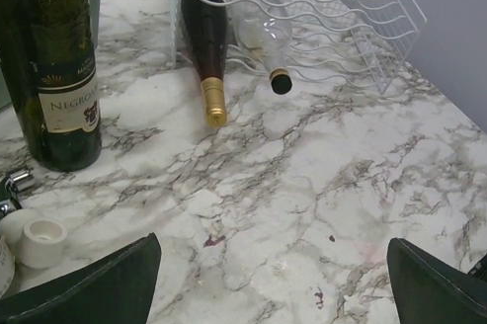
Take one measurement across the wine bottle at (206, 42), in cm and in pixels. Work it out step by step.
Real size ≈ 5.7 cm
Opposite edges: (186, 42), (226, 42)
Size in pixels = 226 − 186 = 40 px
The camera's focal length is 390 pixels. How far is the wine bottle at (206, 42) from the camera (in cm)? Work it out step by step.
Distance = focal length × real size / size in pixels = 390 × 5.7 / 40 = 55.6 cm
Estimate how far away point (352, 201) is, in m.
0.53
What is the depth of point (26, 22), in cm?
28.8
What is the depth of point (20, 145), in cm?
42.5
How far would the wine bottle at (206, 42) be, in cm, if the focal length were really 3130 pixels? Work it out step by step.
Distance = focal length × real size / size in pixels = 3130 × 5.7 / 40 = 446.0 cm
